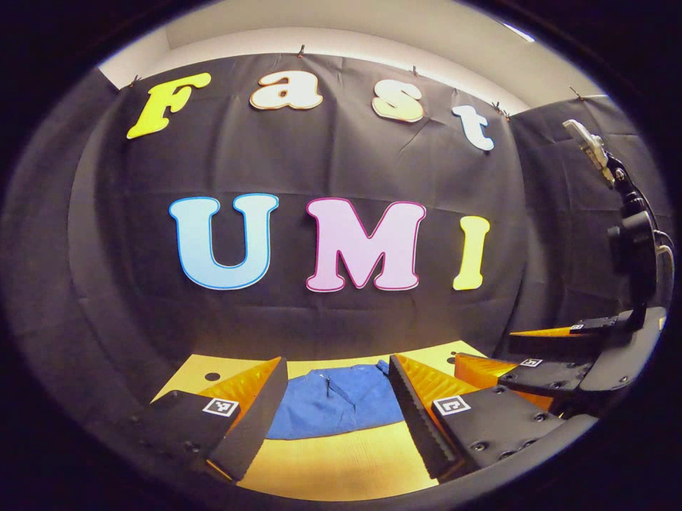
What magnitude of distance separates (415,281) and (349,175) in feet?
1.168

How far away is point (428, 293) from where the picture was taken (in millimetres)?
611

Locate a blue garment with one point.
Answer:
[337, 408]

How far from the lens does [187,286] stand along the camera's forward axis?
0.494 m

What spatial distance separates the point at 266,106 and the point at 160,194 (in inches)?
15.31

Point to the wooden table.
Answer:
(344, 461)

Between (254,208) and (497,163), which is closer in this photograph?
(254,208)

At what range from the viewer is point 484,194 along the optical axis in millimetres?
618

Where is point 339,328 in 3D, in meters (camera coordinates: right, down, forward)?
(-0.002, 0.229, 0.594)

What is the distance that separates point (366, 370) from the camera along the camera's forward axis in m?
0.539

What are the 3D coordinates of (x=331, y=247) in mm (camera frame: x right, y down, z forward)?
(-23, -22, 542)

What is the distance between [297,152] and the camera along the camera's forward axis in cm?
50.4

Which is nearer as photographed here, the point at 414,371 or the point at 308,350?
the point at 414,371

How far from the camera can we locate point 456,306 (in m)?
0.637

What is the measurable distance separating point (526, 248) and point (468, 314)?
0.420m

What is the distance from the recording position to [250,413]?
0.199 ft

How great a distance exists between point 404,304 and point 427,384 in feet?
1.805

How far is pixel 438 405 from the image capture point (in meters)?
0.058

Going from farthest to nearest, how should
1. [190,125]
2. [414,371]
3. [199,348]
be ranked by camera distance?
[199,348] → [190,125] → [414,371]
